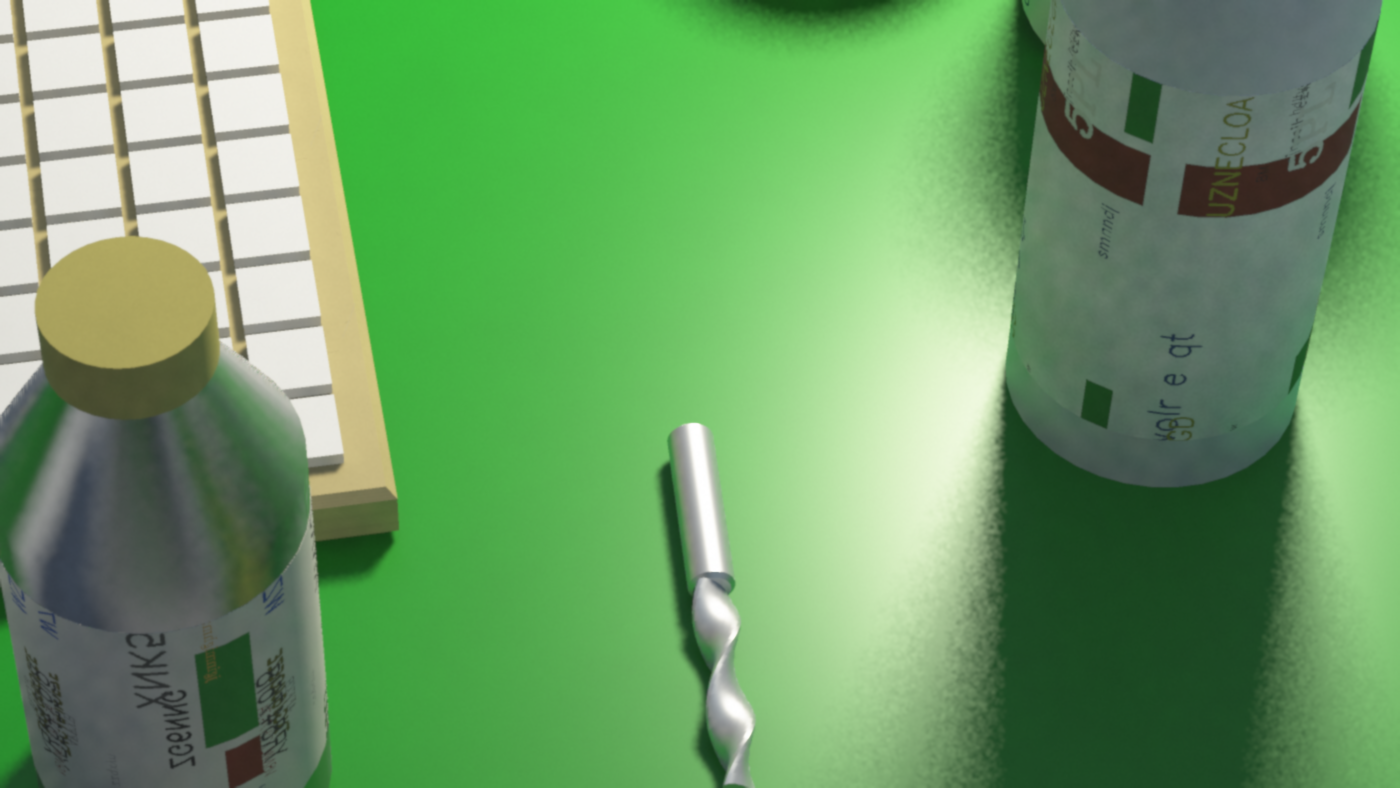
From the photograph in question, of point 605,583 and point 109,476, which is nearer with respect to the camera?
point 109,476

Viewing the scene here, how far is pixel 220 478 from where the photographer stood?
65.6cm

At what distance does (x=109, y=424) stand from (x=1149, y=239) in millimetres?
213

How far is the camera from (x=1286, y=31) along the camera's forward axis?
702mm

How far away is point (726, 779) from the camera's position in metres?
0.737

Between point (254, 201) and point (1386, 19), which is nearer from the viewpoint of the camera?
point (254, 201)

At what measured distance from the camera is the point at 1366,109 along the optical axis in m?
0.873

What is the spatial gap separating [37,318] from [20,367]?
0.152 metres

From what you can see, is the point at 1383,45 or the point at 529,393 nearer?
the point at 529,393

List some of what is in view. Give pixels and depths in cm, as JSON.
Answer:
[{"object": "bottle", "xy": [158, 540], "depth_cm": 65.4}]

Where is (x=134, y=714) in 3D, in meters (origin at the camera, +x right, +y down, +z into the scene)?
(-0.100, 0.057, 0.684)

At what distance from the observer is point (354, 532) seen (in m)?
0.781

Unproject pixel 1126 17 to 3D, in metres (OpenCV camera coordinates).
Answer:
(0.078, -0.069, 0.709)

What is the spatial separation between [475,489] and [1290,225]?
17.5cm

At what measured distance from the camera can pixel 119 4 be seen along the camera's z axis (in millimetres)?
861

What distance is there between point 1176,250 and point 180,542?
8.21 inches

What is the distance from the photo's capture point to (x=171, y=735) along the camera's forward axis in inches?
27.14

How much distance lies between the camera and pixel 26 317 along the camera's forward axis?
799 mm
